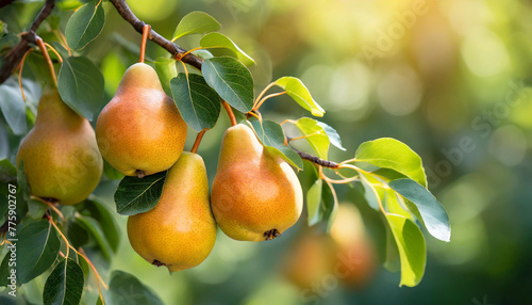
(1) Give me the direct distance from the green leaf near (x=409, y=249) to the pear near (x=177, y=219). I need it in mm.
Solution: 201 millimeters
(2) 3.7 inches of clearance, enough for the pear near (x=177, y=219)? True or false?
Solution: true
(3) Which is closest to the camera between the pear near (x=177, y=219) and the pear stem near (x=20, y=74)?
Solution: the pear
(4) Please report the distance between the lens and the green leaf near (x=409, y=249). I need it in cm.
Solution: 61.0 centimeters
